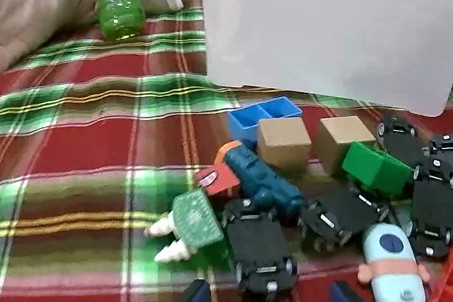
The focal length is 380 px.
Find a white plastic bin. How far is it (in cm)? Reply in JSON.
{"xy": [296, 15], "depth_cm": 28.8}
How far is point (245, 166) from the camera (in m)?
0.220
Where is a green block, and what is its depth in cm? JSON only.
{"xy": [375, 168], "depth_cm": 21.4}
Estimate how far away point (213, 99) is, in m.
0.319
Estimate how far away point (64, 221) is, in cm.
19.9
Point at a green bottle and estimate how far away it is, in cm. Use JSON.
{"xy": [122, 17], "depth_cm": 42.7}
